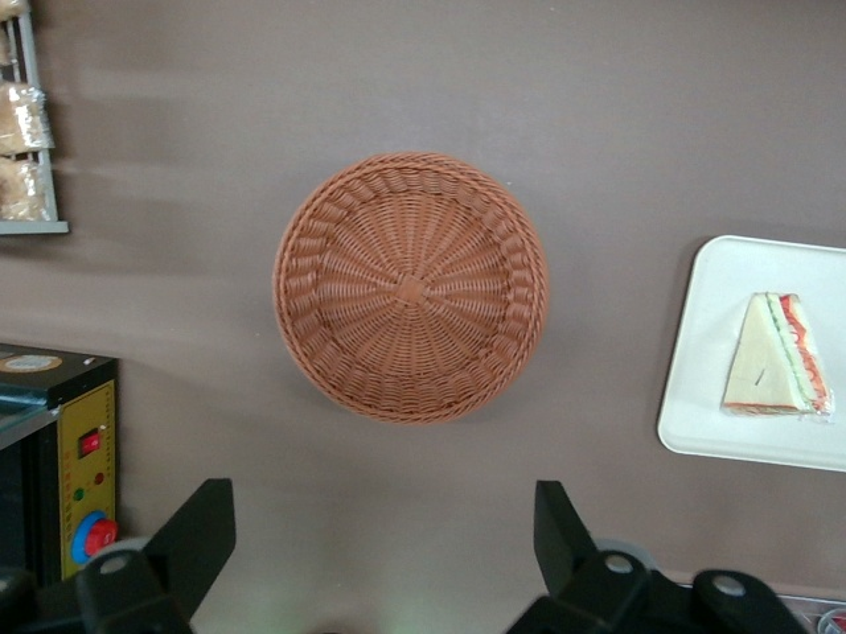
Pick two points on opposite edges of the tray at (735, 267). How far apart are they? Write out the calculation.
Actual size ≈ 26.8 cm
Edge pixels: (750, 460), (775, 241)
Apparent size = sqrt((775 - 750)^2 + (460 - 241)^2) = 220 px
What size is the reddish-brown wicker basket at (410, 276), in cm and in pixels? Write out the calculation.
Actual size ≈ 28.9 cm
Edge pixels: (274, 287), (546, 287)
Apparent size = 546 - 274 = 272 px
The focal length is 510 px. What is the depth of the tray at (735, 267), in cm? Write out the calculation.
Distance from the camera = focal length * actual size / apparent size = 510 * 26.8 / 220 = 62.1 cm
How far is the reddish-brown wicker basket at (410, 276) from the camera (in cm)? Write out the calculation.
Distance from the camera = focal length * actual size / apparent size = 510 * 28.9 / 272 = 54.2 cm
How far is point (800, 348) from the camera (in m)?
0.544
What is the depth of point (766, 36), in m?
0.538
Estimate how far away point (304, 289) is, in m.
0.578
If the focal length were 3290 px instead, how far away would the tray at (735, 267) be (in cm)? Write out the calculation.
Distance from the camera = focal length * actual size / apparent size = 3290 * 26.8 / 220 = 400.8 cm
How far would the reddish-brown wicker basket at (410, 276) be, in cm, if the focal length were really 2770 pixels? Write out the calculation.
Distance from the camera = focal length * actual size / apparent size = 2770 * 28.9 / 272 = 294.3 cm
